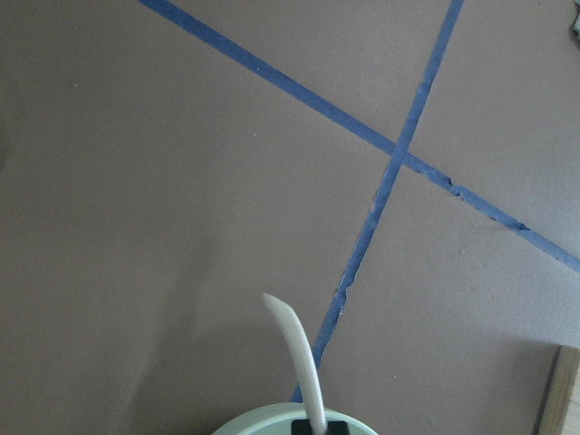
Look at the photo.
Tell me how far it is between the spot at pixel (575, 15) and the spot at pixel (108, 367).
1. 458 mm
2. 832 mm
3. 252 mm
1
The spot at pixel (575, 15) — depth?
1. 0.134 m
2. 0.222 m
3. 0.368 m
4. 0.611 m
3
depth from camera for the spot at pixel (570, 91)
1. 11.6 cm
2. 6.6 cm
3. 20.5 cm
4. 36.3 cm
4
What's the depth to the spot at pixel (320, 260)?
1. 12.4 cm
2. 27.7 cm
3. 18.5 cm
2
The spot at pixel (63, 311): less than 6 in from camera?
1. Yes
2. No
2
